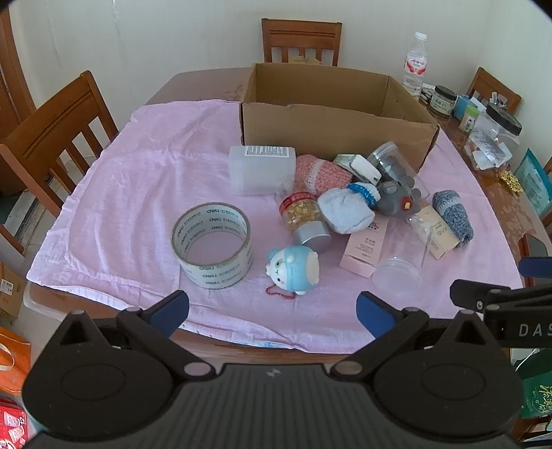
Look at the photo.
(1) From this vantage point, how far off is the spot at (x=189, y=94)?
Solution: 57.5 centimeters from the camera.
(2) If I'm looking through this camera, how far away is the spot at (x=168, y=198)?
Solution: Depth: 33.9 centimeters.
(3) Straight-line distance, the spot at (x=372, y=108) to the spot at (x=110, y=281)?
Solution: That's roughly 57.4 centimeters.
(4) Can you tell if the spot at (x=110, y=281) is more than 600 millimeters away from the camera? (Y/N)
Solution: N
